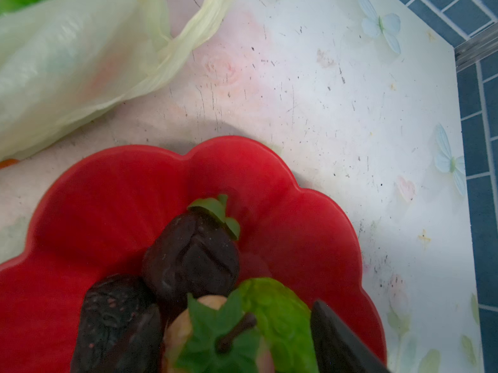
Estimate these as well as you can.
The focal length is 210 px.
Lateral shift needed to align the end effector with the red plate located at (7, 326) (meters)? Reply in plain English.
The side offset from the fingertips to the red plate located at (7, 326) works out to 0.107 meters left.
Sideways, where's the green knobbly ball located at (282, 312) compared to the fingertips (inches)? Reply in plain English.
The lateral move that lines the hand up with the green knobbly ball located at (282, 312) is 1.2 inches right.
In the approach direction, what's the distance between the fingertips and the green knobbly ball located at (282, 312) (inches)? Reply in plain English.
Only counting the approach direction, the green knobbly ball located at (282, 312) is forward of the fingertip plane by 0.8 inches.
